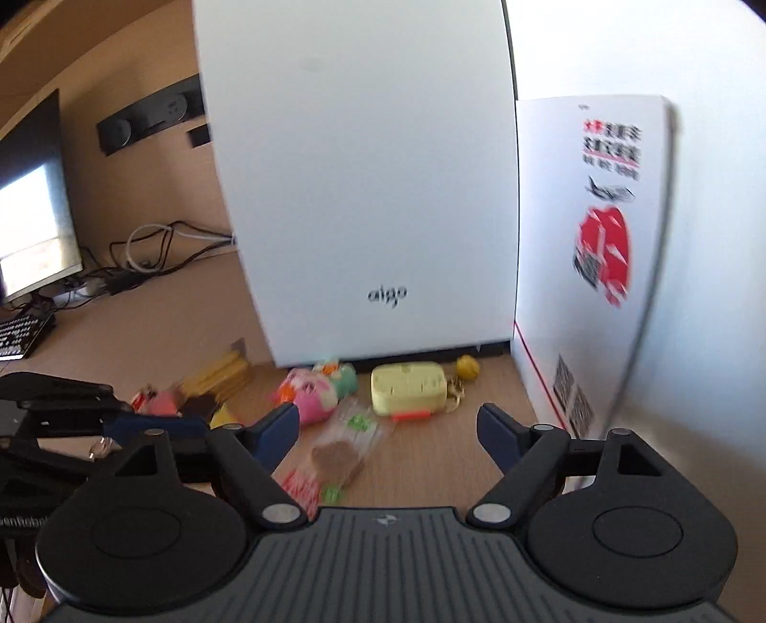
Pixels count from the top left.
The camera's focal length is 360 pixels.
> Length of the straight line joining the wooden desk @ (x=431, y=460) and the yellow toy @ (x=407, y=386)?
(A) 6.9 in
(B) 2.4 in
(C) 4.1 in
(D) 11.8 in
B
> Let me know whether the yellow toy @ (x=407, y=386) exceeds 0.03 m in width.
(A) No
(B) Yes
B
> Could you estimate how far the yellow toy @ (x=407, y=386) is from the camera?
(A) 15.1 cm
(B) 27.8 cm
B
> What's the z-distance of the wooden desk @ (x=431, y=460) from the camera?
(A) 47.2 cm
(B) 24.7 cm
B
